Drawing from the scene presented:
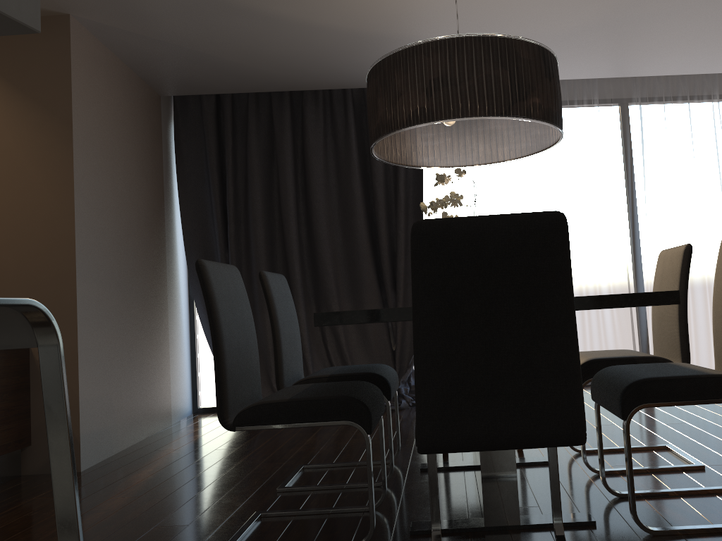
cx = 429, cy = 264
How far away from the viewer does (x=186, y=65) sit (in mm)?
4243

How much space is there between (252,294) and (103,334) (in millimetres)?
1386

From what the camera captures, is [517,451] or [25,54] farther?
[25,54]

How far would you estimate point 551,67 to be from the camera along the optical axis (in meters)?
2.38

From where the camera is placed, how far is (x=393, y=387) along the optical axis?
2.80m

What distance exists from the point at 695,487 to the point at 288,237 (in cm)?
347

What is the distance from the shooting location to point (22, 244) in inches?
133

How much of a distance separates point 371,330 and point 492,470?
3.03 metres

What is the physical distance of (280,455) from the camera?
337cm

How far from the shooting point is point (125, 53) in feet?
13.1

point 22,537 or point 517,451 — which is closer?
point 22,537

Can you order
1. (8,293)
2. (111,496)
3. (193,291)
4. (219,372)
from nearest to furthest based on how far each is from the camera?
(219,372), (111,496), (8,293), (193,291)

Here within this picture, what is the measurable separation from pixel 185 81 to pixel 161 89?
0.25 meters

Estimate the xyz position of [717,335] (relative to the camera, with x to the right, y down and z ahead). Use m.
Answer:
(1.07, 0.27, 2.30)

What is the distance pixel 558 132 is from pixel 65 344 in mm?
2776

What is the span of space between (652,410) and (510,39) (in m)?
2.74

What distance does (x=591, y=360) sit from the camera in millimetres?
2666

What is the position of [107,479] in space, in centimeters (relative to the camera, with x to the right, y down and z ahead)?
(-160, 107, 308)

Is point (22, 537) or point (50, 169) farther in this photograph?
point (50, 169)

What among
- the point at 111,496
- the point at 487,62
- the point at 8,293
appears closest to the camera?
the point at 487,62

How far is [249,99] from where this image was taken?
5022 millimetres

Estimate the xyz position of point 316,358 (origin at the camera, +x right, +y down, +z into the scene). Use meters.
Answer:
(-0.89, 0.75, 4.89)

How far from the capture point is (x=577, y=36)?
13.7 ft
